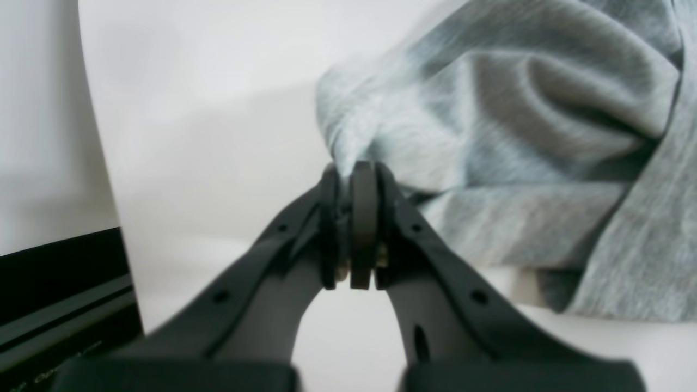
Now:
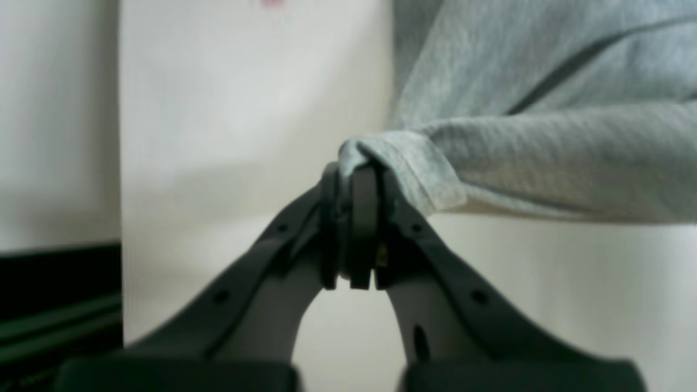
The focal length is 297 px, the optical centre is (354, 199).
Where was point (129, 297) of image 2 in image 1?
[146, 290]
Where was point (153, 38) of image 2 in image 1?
out of view
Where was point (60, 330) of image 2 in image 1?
[76, 316]
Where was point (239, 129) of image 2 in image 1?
[243, 88]
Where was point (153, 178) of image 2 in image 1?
[148, 156]
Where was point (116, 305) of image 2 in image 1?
[127, 285]
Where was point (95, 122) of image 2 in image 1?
[66, 97]
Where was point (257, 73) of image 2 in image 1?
[255, 14]
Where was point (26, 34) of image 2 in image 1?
out of view
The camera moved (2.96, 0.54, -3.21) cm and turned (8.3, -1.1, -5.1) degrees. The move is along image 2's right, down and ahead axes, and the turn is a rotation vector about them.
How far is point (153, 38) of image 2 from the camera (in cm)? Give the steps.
Match in image 1: out of view, so can't triangulate
Estimated depth: about 28.2 cm
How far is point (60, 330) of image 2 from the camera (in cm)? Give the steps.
Match in image 1: (76, 316)
Lens distortion: small
With the camera's turn undone = (76, 316) rotated by (-8.3, 1.1, 5.1) degrees = (58, 339)
Parallax in y = 339 - 330 = 9 px, too small to triangulate
Estimated depth: about 80.4 cm
